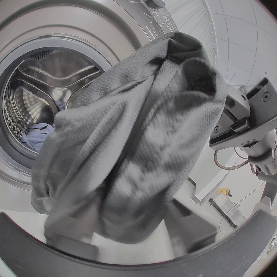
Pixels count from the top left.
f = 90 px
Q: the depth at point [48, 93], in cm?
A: 26.0cm
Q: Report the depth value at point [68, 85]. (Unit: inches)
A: 11.5in
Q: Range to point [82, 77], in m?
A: 0.316m
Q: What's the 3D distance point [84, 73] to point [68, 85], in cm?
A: 8.9cm
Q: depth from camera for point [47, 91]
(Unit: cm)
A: 25.3cm
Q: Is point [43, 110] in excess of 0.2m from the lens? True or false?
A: true
